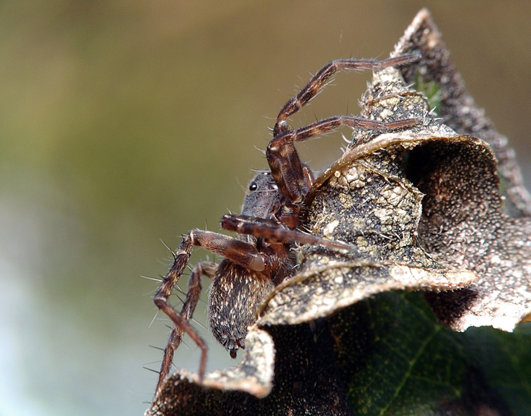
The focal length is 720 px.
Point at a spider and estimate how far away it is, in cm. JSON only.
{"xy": [260, 230], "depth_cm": 3.0}
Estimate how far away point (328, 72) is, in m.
0.032
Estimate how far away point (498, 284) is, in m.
0.027
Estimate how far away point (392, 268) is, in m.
0.025
